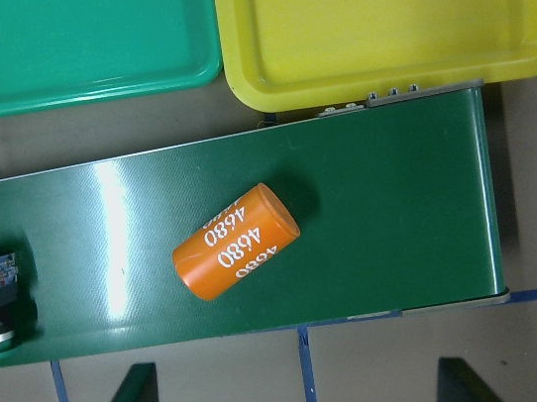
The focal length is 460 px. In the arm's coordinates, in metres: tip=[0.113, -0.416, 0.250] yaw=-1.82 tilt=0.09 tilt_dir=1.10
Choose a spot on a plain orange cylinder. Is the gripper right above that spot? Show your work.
Plain orange cylinder: pixel (244, 237)
Where the gripper would land: (299, 259)
Gap right in the image ≈ -0.035 m
Gap up in the image ≈ 0.024 m
Image right, in the arm's axes = (cos(yaw), sin(yaw)) = (cos(-1.82), sin(-1.82)) = (-0.247, -0.969)
Image up, in the arm's axes = (-sin(yaw), cos(yaw)) = (0.969, -0.247)
Move = gap right * image right + gap up * image up = -0.035 * (-0.247, -0.969) + 0.024 * (0.969, -0.247) = (0.032, 0.028) m
Target = tip + move = (0.113, -0.416) + (0.032, 0.028) = (0.145, -0.388) m
Length of the move = sqrt(0.032^2 + 0.028^2) = 0.043 m
Lined up (within 0.02 m)? 0.043 >= 0.02, so no
